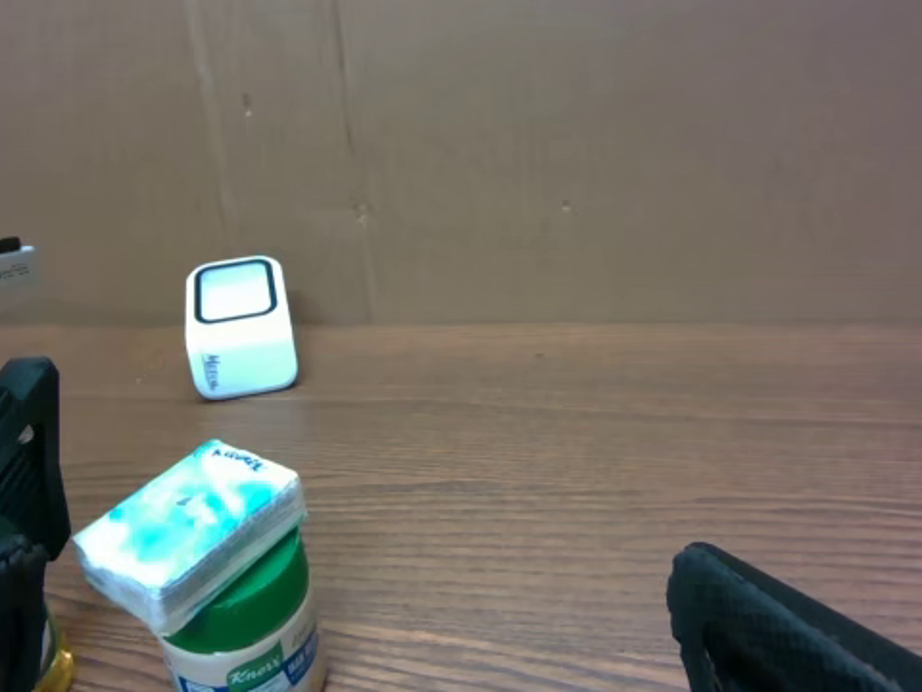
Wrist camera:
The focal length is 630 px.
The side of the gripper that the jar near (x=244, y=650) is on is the left.
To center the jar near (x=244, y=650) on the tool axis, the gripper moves 4.9 centimetres left and 13.1 centimetres down.
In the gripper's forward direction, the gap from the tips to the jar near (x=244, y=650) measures 9.2 centimetres.
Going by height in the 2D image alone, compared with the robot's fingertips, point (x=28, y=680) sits lower.
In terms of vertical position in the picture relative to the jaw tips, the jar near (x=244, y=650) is further down.
